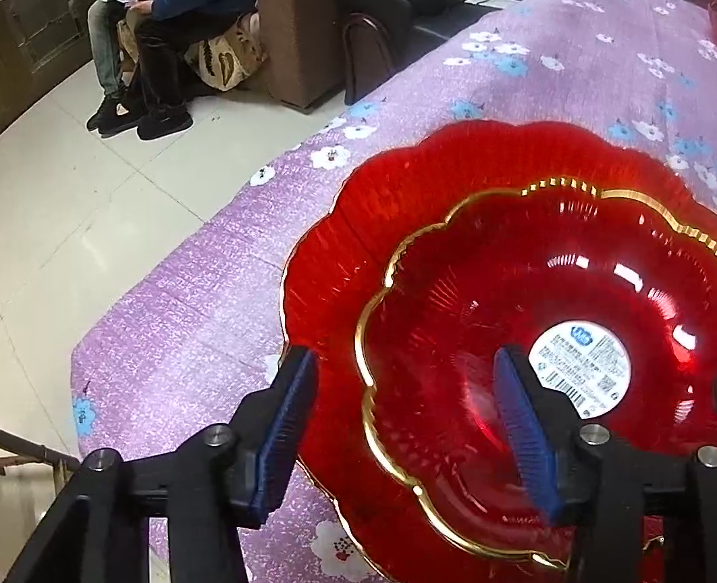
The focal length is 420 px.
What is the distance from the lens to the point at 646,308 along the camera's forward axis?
15.7cm

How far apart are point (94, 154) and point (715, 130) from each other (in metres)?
1.95

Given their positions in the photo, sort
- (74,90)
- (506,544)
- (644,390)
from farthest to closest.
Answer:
(74,90)
(644,390)
(506,544)

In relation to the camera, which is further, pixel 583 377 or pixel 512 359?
pixel 583 377

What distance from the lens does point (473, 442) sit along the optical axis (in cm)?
14.0

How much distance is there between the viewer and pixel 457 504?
11.8 cm

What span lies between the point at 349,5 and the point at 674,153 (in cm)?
124.8

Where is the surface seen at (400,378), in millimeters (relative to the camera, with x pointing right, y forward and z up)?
(15, 147, -31)

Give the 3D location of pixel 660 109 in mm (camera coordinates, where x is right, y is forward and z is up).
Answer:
(245, 250, 144)

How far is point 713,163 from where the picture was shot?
21.9 centimetres

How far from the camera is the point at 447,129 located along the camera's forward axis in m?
0.17

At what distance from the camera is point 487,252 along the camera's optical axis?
17.4cm

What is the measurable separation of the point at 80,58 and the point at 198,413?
9.809ft

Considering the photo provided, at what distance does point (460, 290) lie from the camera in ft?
0.56

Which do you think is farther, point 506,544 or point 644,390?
point 644,390

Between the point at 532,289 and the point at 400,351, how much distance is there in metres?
0.07

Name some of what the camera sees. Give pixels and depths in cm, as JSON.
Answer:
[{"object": "purple flowered tablecloth", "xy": [568, 73], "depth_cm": 26.6}, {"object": "larger red plate", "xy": [325, 263], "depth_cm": 14.9}, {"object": "smaller gold-rimmed plate", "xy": [561, 276], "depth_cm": 17.3}]

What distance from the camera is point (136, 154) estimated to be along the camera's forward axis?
55.96 inches
